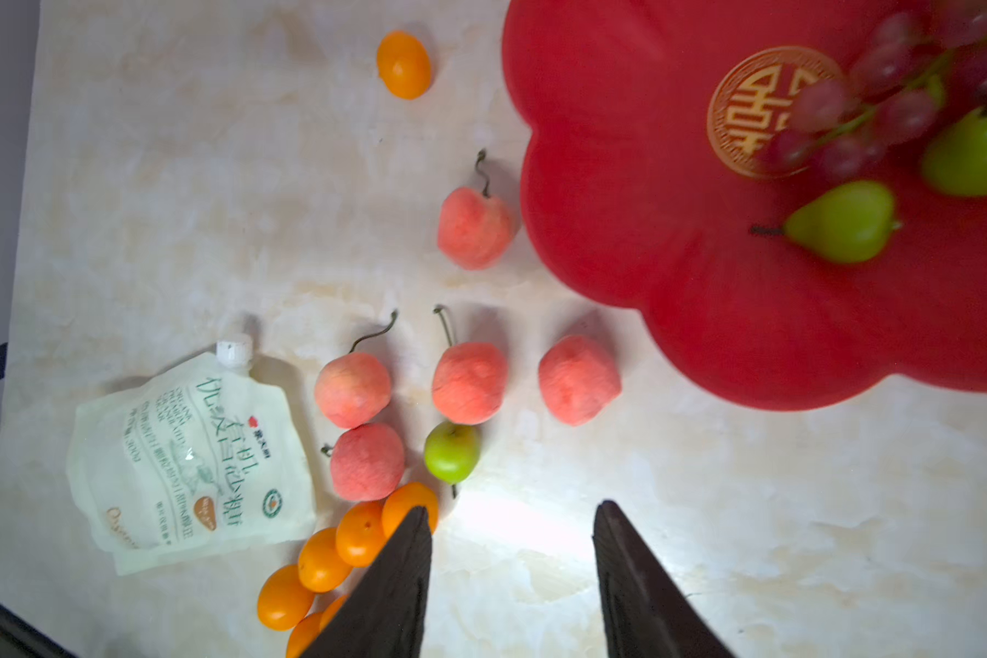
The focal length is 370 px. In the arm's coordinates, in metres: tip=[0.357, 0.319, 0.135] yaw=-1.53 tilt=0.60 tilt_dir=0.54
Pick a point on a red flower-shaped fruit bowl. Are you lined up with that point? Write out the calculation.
Red flower-shaped fruit bowl: pixel (641, 83)
Spot straight below the gripper: (574, 419)
Offset right in the image ≈ 0.039 m
Offset up in the image ≈ 0.170 m
Image right, in the arm's axes = (cos(yaw), sin(yaw)) = (cos(-1.53), sin(-1.53)) = (0.041, -0.999)
Image up, in the arm's axes = (-sin(yaw), cos(yaw)) = (0.999, 0.041)
Move = offset right × image right + offset up × image up = 0.039 × (0.041, -0.999) + 0.170 × (0.999, 0.041) = (0.171, -0.032) m
Goal = tip + move = (0.357, 0.319) + (0.171, -0.032) = (0.528, 0.287) m
Length of the move = √(0.171² + (-0.032)²) = 0.174 m
Lined up (within 0.02 m)? 0.174 ≥ 0.02, so no
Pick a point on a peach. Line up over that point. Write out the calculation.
Peach: pixel (579, 378)
Spot straight below the gripper: (574, 419)
Offset right in the image ≈ 0.008 m
Offset up in the image ≈ 0.027 m
Image right, in the arm's axes = (cos(yaw), sin(yaw)) = (cos(-1.53), sin(-1.53)) = (0.041, -0.999)
Image up, in the arm's axes = (-sin(yaw), cos(yaw)) = (0.999, 0.041)
Move = offset right × image right + offset up × image up = 0.008 × (0.041, -0.999) + 0.027 × (0.999, 0.041) = (0.027, -0.007) m
Goal = tip + move = (0.357, 0.319) + (0.027, -0.007) = (0.384, 0.312) m
Length of the move = √(0.027² + (-0.007)²) = 0.028 m
Lined up already (within 0.02 m)? 0.028 ≥ 0.02, so no
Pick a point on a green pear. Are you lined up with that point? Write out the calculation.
Green pear: pixel (842, 227)
Spot straight below the gripper: (574, 419)
Offset right in the image ≈ 0.116 m
Offset up in the image ≈ 0.086 m
Image right, in the arm's axes = (cos(yaw), sin(yaw)) = (cos(-1.53), sin(-1.53)) = (0.041, -0.999)
Image up, in the arm's axes = (-sin(yaw), cos(yaw)) = (0.999, 0.041)
Move = offset right × image right + offset up × image up = 0.116 × (0.041, -0.999) + 0.086 × (0.999, 0.041) = (0.091, -0.112) m
Goal = tip + move = (0.357, 0.319) + (0.091, -0.112) = (0.448, 0.207) m
Length of the move = √(0.091² + (-0.112)²) = 0.144 m
Lined up (within 0.02 m)? 0.144 ≥ 0.02, so no
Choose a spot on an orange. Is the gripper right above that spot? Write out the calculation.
Orange: pixel (403, 62)
Spot straight below the gripper: (574, 419)
Offset right in the image ≈ -0.089 m
Offset up in the image ≈ 0.191 m
Image right, in the arm's axes = (cos(yaw), sin(yaw)) = (cos(-1.53), sin(-1.53)) = (0.041, -0.999)
Image up, in the arm's axes = (-sin(yaw), cos(yaw)) = (0.999, 0.041)
Move = offset right × image right + offset up × image up = -0.089 × (0.041, -0.999) + 0.191 × (0.999, 0.041) = (0.187, 0.097) m
Goal = tip + move = (0.357, 0.319) + (0.187, 0.097) = (0.544, 0.416) m
Length of the move = √(0.187² + 0.097²) = 0.211 m
Lined up (within 0.02 m)? 0.211 ≥ 0.02, so no
